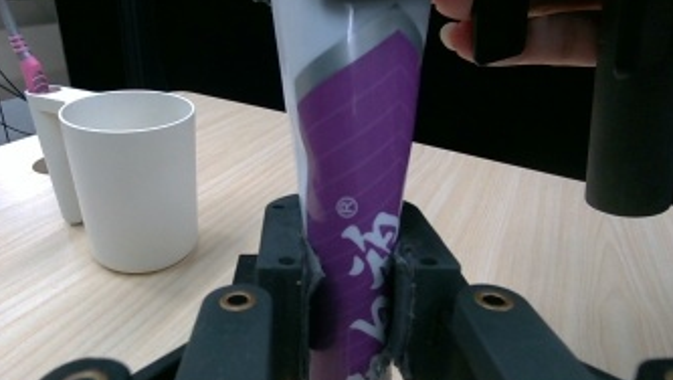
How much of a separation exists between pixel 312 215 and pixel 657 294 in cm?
32.2

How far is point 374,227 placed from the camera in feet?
0.260

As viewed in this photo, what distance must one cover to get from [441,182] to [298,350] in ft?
1.204

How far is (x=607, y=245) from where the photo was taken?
0.356m

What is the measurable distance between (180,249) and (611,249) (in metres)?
0.319

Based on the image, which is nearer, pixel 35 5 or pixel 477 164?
pixel 477 164

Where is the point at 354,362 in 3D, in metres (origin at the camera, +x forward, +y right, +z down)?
(0.085, 0.003, 0.034)

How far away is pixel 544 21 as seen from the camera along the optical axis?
178 mm

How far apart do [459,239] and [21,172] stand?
37.7 cm

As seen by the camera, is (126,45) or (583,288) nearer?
(583,288)

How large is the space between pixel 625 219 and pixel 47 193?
491 mm

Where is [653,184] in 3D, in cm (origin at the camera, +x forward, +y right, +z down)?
(17.0, 11.7, -0.2)

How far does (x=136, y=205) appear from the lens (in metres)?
0.241

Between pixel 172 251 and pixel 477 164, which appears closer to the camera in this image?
pixel 172 251

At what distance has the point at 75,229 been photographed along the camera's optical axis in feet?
0.992

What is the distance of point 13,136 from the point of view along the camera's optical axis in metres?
1.514

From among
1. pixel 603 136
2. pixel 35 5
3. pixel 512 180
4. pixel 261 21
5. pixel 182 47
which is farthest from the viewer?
pixel 35 5

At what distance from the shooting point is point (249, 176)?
0.400 metres

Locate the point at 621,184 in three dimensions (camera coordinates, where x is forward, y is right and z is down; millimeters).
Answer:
(174, 108, -2)

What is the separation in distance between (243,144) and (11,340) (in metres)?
0.290

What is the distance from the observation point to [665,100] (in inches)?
6.17

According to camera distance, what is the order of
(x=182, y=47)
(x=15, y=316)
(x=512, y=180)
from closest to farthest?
(x=15, y=316) → (x=512, y=180) → (x=182, y=47)

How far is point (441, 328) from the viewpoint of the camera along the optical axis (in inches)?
3.06
